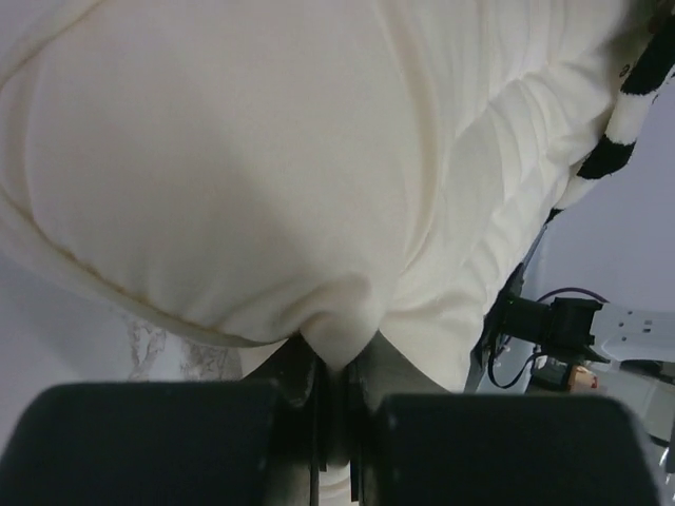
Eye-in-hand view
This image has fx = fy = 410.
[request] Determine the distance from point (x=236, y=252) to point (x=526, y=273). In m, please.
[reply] 0.785 meters.
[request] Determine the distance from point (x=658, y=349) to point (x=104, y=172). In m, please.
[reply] 0.571 meters.
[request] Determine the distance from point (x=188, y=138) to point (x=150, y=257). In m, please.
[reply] 0.037 meters.
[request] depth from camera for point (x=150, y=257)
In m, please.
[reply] 0.122 meters.
